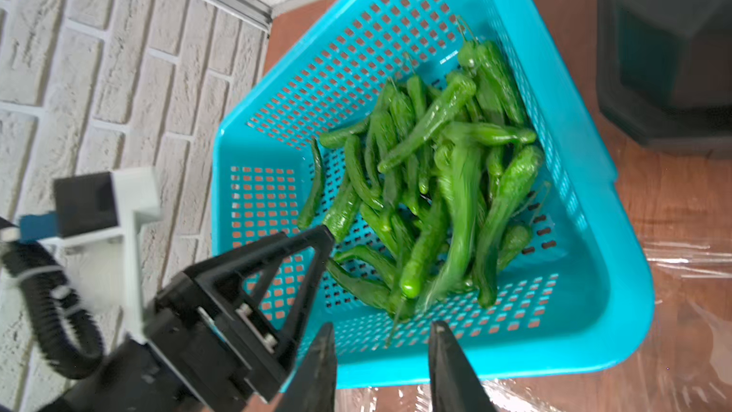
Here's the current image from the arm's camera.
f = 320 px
Left or right: where is the blue basket seen at <568, 317> relative to the jaws? Reply in plain English.
Should be right.
What's the lateral misalignment of the pepper seen at <517, 180> relative to the jaws? I need it in centimetres. Round it. Reply in plain English.
Best guess: 8 centimetres right.
how far ahead of the gripper tips is the pepper seen at <517, 180> along its axis
I need it in centimetres. Round it. Reply in plain English.
About 13 centimetres.
What's the z-distance of the blue basket seen at <568, 317> from the camera? I need it in centimetres. Round it. Reply in plain English.
Depth: 15 centimetres.
